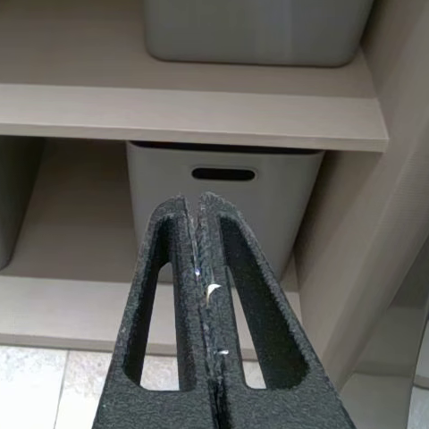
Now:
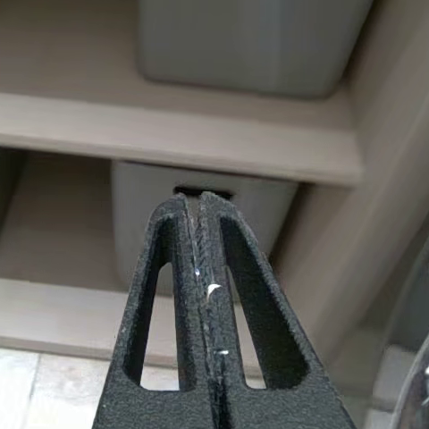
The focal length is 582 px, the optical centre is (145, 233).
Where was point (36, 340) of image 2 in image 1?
[63, 338]
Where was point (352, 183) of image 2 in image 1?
[379, 149]
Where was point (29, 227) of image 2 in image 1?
[49, 224]
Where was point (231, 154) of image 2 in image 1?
[248, 128]
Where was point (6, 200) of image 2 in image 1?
[25, 198]
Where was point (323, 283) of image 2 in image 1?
[355, 259]
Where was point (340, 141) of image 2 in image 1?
[364, 107]
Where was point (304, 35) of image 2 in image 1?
out of view
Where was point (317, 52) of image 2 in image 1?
[333, 15]
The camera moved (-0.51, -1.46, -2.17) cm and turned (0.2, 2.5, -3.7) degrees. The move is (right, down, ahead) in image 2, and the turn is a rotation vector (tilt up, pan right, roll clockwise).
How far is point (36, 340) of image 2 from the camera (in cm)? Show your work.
Same point in image 1: (63, 338)
Lens distortion: small
Without the rotation = (63, 338) rotated by (-0.2, -2.5, 3.7) degrees = (30, 335)
Shift in x = 30 - 36 = -6 px, too small to triangulate
Depth by eye ≈ 90.2 cm
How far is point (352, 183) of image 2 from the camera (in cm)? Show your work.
Same point in image 1: (379, 149)
Lens distortion: small
Without the rotation = (379, 149) rotated by (-0.2, -2.5, 3.7) degrees = (355, 167)
Shift in y = 167 - 183 = -16 px
Pixels from centre = 167 - 233 = -66 px
Depth = (focal length * move down - pixels from centre * move ahead) / shift = (582 * (-1.46) - (-66) * (-2.17)) / (-16) = (-849.72 - 143.22) / (-16) = -992.94 / (-16) = 62.1 cm
